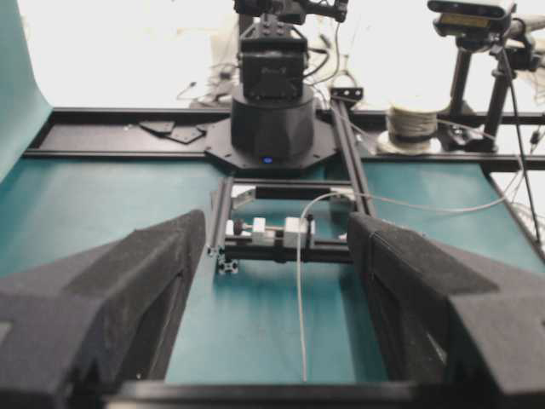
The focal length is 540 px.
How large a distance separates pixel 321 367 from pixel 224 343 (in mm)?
91

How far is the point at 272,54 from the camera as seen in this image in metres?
0.69

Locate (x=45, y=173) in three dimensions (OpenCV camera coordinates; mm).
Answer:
(-307, -39, 758)

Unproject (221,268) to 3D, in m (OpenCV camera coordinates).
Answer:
(-0.045, 0.072, 0.580)

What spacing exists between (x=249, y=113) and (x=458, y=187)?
0.990 ft

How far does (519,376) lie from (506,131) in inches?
34.67

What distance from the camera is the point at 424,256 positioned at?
11.5cm

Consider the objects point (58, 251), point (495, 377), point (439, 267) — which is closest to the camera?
point (495, 377)

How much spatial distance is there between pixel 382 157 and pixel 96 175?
41.0 centimetres

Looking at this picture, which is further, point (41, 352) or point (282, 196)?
point (282, 196)

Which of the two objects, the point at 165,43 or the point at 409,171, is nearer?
the point at 409,171

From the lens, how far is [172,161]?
793mm

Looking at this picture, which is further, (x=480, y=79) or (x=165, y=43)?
(x=165, y=43)

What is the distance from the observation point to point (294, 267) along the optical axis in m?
0.59

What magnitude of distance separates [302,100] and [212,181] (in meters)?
0.16

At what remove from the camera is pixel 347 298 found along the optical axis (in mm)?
550

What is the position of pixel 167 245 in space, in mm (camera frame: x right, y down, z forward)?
(-25, 11, 138)

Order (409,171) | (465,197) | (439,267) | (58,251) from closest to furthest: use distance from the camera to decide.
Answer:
(439,267), (58,251), (465,197), (409,171)

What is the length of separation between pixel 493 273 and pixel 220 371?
0.40 m

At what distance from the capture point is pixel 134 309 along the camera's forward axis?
0.12 meters

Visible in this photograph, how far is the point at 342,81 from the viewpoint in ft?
3.47

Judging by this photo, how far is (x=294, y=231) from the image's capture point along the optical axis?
0.54 meters

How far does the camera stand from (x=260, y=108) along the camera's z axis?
707 millimetres
